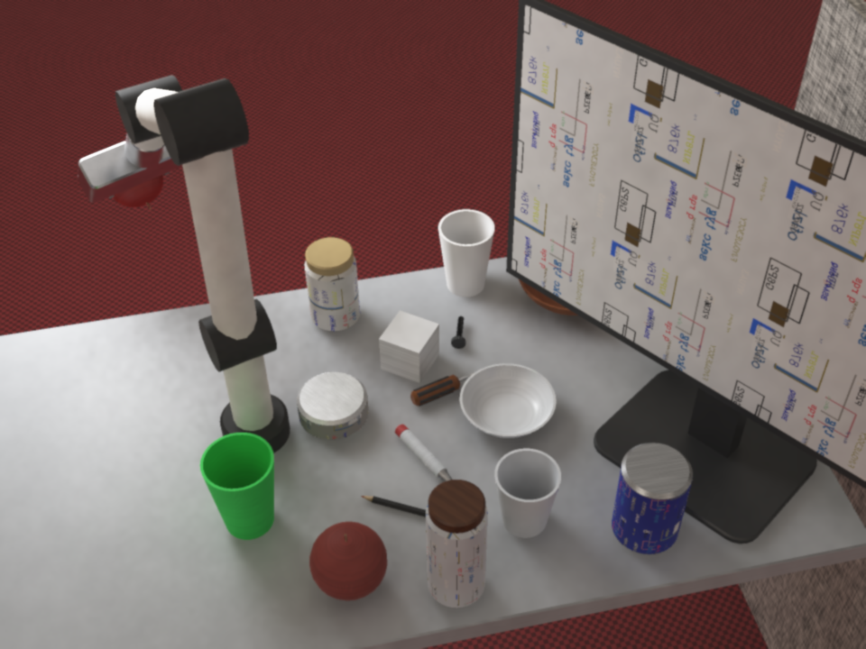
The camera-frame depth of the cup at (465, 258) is 1449 mm.
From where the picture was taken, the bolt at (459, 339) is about 1431 mm away.
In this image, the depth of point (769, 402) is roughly 1187 mm.
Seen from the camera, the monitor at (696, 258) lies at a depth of 1148 mm.
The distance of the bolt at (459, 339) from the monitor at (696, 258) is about 379 mm.
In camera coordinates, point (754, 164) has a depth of 1030 mm.
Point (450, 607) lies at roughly 1174 mm from the camera.
